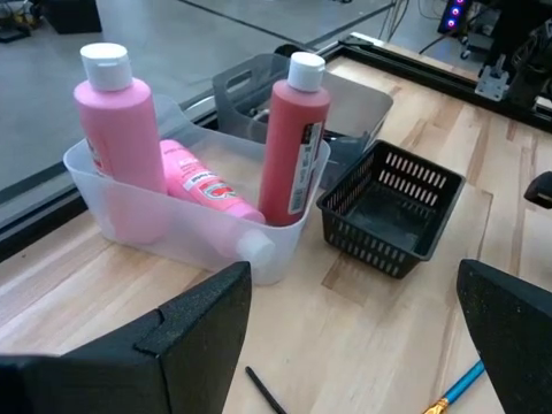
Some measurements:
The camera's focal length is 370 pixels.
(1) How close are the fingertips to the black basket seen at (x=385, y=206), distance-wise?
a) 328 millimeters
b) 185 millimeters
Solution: a
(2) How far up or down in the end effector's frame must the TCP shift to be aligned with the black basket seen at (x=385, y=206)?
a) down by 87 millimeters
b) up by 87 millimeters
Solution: a
